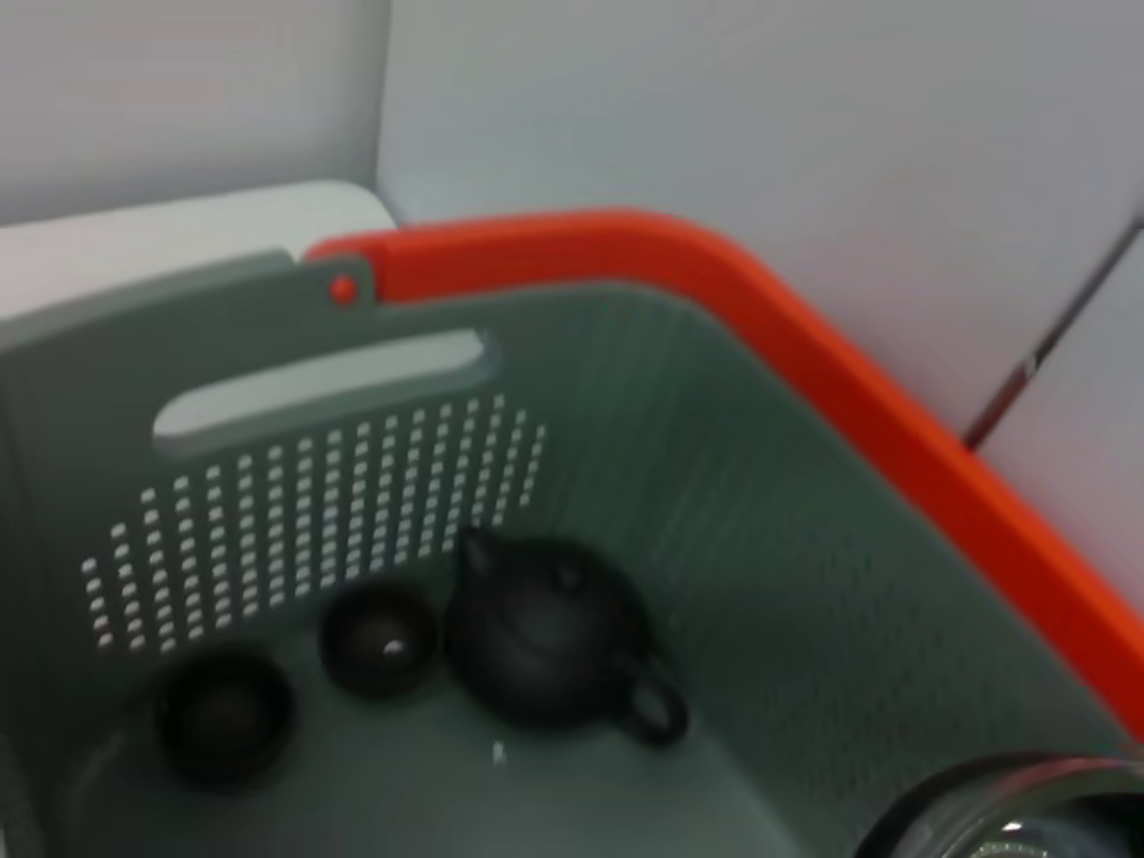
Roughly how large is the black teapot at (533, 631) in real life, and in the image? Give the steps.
True size ≈ 8.2 cm
Endpoints: (445, 620), (652, 648)
Size in pixels = √((652 - 445)² + (648 - 620)²) = 209 px
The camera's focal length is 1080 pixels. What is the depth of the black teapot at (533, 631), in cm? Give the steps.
Depth = focal length × true size / size in pixels = 1080 × 8.2 / 209 = 42.4 cm
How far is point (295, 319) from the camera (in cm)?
31.5
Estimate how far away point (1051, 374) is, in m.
0.30
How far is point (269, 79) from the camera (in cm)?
60.0
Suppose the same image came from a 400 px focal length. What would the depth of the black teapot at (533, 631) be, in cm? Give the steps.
Depth = focal length × true size / size in pixels = 400 × 8.2 / 209 = 15.7 cm
